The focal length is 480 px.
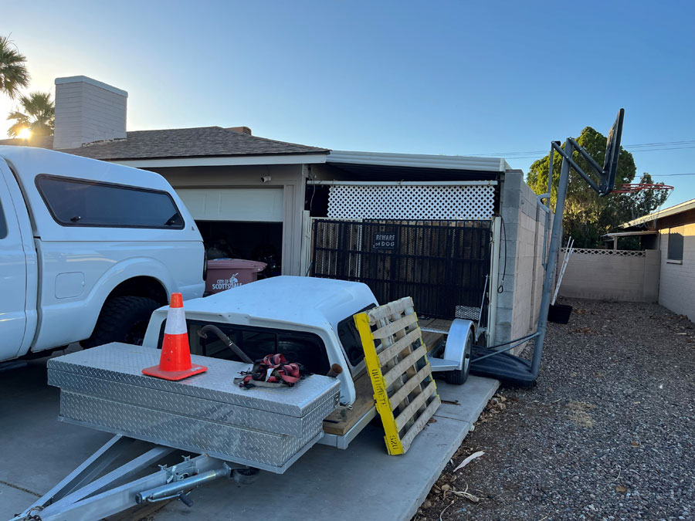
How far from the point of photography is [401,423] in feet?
12.3

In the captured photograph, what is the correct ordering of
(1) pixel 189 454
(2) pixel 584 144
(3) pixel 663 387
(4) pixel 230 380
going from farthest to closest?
(2) pixel 584 144 > (3) pixel 663 387 > (1) pixel 189 454 > (4) pixel 230 380

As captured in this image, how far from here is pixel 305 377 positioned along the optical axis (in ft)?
9.84

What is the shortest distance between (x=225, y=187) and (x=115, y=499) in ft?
22.7

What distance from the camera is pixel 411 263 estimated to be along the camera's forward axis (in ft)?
24.8

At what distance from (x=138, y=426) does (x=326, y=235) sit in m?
5.36

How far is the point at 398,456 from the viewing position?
3.83m

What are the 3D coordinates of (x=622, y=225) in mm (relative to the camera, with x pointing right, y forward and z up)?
(11371, 19797, 1435)

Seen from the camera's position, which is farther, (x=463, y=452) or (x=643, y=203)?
(x=643, y=203)

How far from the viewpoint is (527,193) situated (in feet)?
26.2

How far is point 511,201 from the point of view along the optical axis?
22.5 feet

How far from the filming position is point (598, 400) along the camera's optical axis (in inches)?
232

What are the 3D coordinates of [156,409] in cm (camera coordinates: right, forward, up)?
(-116, 291, -90)

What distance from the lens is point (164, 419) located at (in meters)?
2.89

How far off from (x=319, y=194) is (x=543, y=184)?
78.5ft

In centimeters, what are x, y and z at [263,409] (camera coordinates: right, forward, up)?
(-46, 261, -81)

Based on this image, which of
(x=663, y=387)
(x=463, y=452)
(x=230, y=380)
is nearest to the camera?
(x=230, y=380)

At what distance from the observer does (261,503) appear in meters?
3.12

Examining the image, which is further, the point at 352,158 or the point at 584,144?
the point at 584,144

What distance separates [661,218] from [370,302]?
15.7 meters

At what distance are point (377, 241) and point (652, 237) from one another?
16.1 metres

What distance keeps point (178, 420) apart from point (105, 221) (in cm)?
259

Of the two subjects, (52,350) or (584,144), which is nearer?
(52,350)
